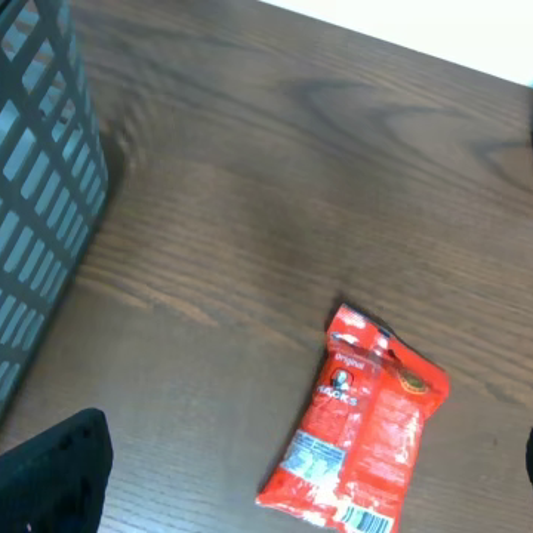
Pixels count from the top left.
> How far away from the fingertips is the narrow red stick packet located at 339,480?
Something like 294 mm.
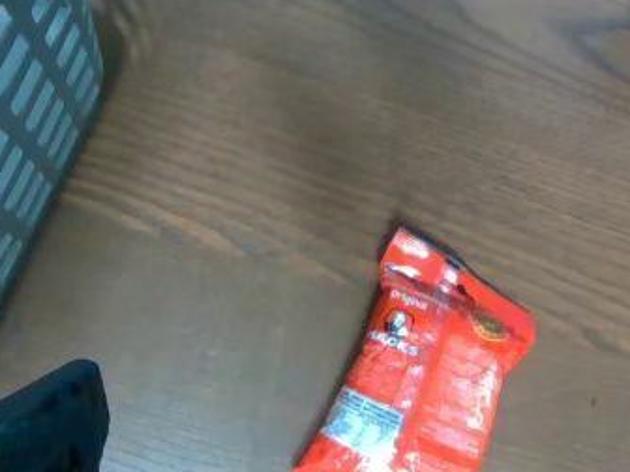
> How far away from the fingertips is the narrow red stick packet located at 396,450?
Something like 294 mm.
